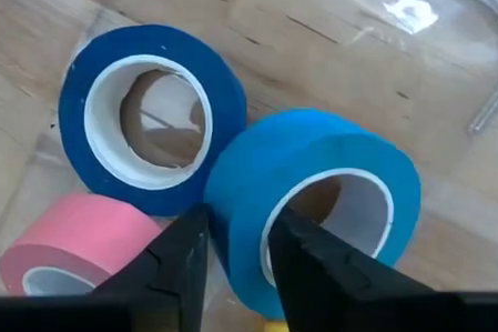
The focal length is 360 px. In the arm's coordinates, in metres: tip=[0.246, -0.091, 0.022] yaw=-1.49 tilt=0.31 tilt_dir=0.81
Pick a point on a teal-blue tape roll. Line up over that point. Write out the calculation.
Teal-blue tape roll: pixel (312, 166)
Spot straight below the gripper: (242, 217)
Offset right in the picture ≈ 0.019 m
Offset up in the picture ≈ 0.019 m
Picture right, in the arm's axes = (cos(yaw), sin(yaw)) = (cos(-1.49), sin(-1.49)) = (0.081, -0.997)
Picture up, in the arm's axes = (-sin(yaw), cos(yaw)) = (0.997, 0.081)
Move = offset right × picture right + offset up × picture up = 0.019 × (0.081, -0.997) + 0.019 × (0.997, 0.081) = (0.020, -0.017) m
Target = tip + move = (0.246, -0.091) + (0.020, -0.017) = (0.266, -0.108) m
Length of the move = √(0.020² + (-0.017)²) = 0.026 m
Lined up already (within 0.02 m)? 0.026 ≥ 0.02, so no
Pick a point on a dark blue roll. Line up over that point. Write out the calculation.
Dark blue roll: pixel (151, 121)
Spot straight below the gripper: (242, 217)
Offset right in the picture ≈ -0.040 m
Offset up in the picture ≈ 0.027 m
Picture right, in the arm's axes = (cos(yaw), sin(yaw)) = (cos(-1.49), sin(-1.49)) = (0.081, -0.997)
Picture up, in the arm's axes = (-sin(yaw), cos(yaw)) = (0.997, 0.081)
Move = offset right × picture right + offset up × picture up = -0.040 × (0.081, -0.997) + 0.027 × (0.997, 0.081) = (0.024, 0.042) m
Target = tip + move = (0.246, -0.091) + (0.024, 0.042) = (0.270, -0.049) m
Length of the move = √(0.024² + 0.042²) = 0.048 m
Lined up already (within 0.02 m)? 0.048 ≥ 0.02, so no
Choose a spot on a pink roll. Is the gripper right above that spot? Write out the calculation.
Pink roll: pixel (73, 244)
Spot straight below the gripper: (242, 217)
Offset right in the picture ≈ -0.047 m
Offset up in the picture ≈ -0.006 m
Picture right, in the arm's axes = (cos(yaw), sin(yaw)) = (cos(-1.49), sin(-1.49)) = (0.081, -0.997)
Picture up, in the arm's axes = (-sin(yaw), cos(yaw)) = (0.997, 0.081)
Move = offset right × picture right + offset up × picture up = -0.047 × (0.081, -0.997) + (-0.006) × (0.997, 0.081) = (-0.010, 0.046) m
Target = tip + move = (0.246, -0.091) + (-0.010, 0.046) = (0.236, -0.045) m
Length of the move = √((-0.010)² + 0.046²) = 0.047 m
Lined up (within 0.02 m)? 0.047 ≥ 0.02, so no
